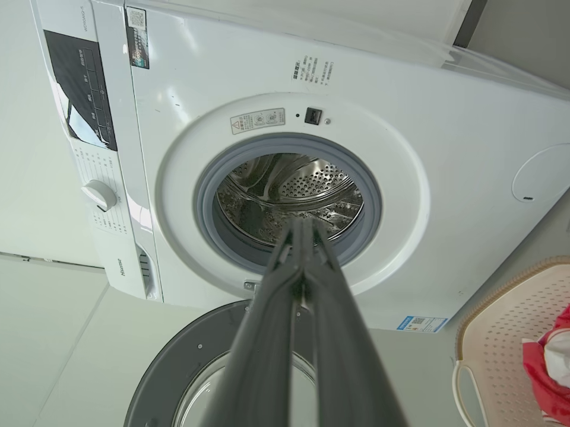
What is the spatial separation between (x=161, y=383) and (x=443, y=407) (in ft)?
2.308

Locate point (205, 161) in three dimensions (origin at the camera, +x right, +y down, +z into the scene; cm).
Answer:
(-12.9, -8.4, 48.3)

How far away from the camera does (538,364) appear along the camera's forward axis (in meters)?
0.410

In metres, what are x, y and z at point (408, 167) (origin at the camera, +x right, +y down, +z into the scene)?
(0.201, -0.075, 0.469)

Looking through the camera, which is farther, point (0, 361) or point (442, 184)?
point (0, 361)

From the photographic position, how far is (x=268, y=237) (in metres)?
0.744

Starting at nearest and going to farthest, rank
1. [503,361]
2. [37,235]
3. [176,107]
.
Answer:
[176,107], [503,361], [37,235]

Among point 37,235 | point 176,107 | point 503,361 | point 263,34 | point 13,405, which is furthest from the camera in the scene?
point 37,235

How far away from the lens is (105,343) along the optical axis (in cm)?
117.6

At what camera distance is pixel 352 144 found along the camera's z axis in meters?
0.453

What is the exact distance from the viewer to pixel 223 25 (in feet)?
1.127

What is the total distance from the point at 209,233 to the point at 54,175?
85.6 centimetres

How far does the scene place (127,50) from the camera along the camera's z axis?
1.213ft

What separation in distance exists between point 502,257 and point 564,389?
25.9 cm

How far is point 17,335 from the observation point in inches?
45.77

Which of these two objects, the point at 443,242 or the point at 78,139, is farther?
the point at 443,242

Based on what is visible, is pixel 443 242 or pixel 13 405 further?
pixel 13 405

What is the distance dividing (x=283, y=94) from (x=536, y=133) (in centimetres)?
37.7

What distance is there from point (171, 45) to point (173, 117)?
0.305 ft

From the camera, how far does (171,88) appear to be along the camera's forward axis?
39.4 centimetres

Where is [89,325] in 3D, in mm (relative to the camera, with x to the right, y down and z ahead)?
(-800, 460, 1220)

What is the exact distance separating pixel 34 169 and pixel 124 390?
85.6cm

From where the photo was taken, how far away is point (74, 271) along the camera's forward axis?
55.07 inches
